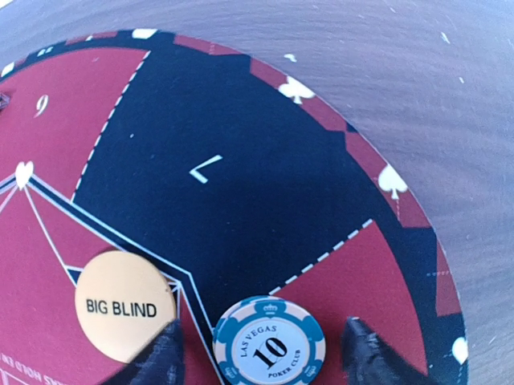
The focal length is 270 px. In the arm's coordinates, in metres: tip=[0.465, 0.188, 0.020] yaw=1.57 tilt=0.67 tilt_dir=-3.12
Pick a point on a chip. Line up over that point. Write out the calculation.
Chip: pixel (270, 342)
Spot straight below the gripper: (265, 336)
Gap right in the picture ≈ 0.002 m
Gap up in the picture ≈ -0.001 m
Picture right, in the arm's axes = (cos(yaw), sin(yaw)) = (cos(1.57), sin(1.57)) = (0.001, 1.000)
Picture up, in the arm's axes = (-sin(yaw), cos(yaw)) = (-1.000, 0.001)
Move = gap right × picture right + gap up × picture up = 0.002 × (0.001, 1.000) + (-0.001) × (-1.000, 0.001) = (0.001, 0.002) m
Goal = tip + move = (0.465, 0.188) + (0.001, 0.002) = (0.466, 0.190) m
Length of the move = √(0.001² + 0.002²) = 0.002 m
Lined up before moving (within 0.02 m)? 0.002 < 0.02, so yes
